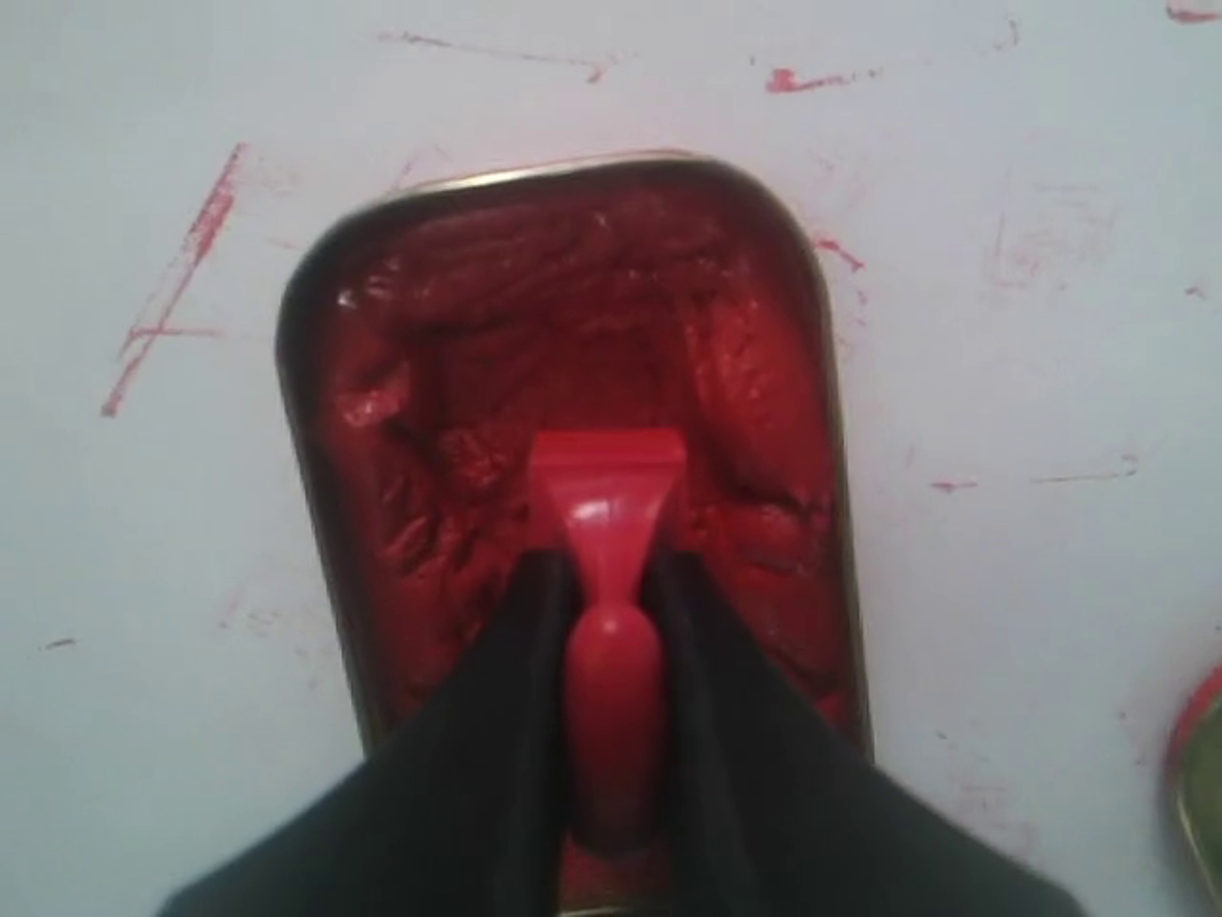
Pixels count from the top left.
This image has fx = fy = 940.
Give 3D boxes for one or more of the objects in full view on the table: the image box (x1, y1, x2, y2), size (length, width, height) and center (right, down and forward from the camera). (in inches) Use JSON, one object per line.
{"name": "rectangular metal tray", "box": [275, 153, 873, 755], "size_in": [3.7, 3.4, 0.7], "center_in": [-0.3, 0.0, 6.2]}

